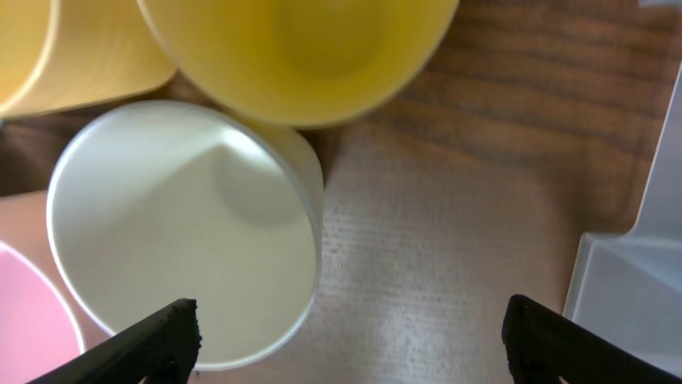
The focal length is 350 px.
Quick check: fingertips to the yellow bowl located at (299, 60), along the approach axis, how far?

98mm

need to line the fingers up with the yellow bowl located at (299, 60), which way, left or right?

Left

